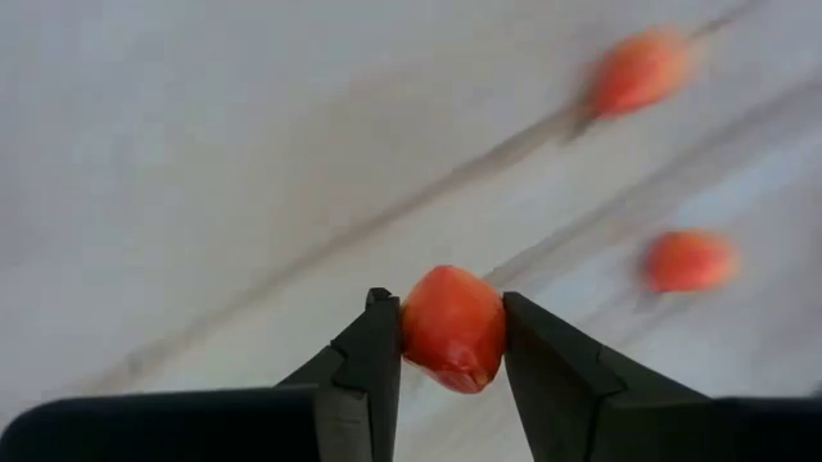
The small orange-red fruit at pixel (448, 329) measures 2.6 cm across.
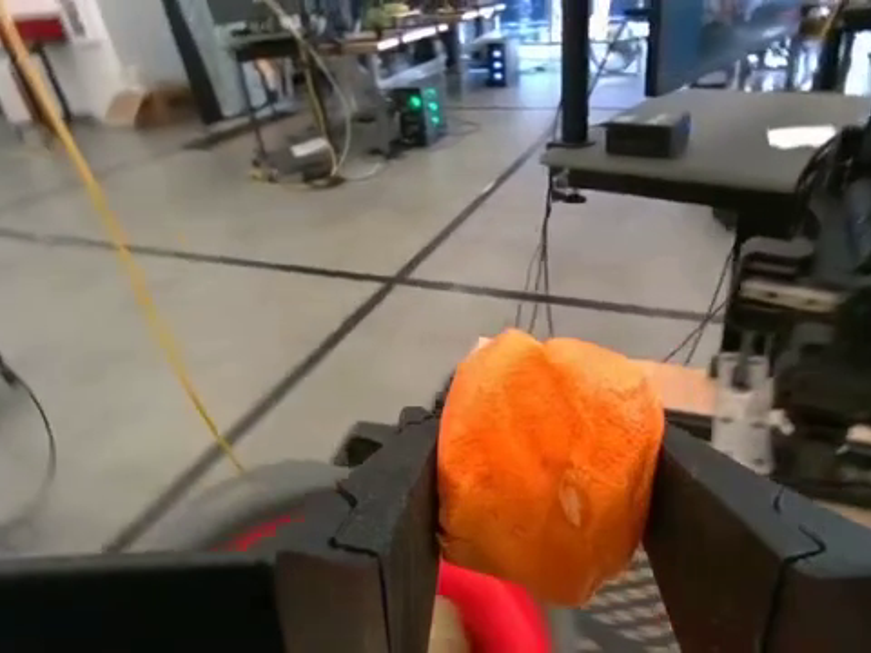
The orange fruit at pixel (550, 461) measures 3.4 cm across.
